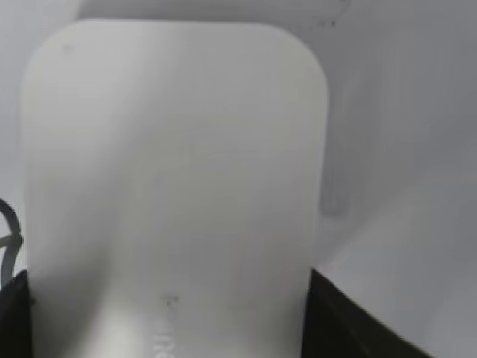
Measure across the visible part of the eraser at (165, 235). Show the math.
Actual span ≈ 6.1 cm
Edges: (25, 235), (314, 235)
Span in pixels = 314 − 25 = 289 px
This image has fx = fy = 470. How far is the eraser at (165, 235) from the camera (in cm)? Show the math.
Depth = focal length × actual span / span in pixels = 470 × 6.1 / 289 = 9.9 cm
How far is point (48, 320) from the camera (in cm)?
10.4
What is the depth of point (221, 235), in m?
0.10
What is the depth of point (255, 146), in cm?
9.5
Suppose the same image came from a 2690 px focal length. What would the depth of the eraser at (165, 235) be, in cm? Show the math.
Depth = focal length × actual span / span in pixels = 2690 × 6.1 / 289 = 56.8 cm
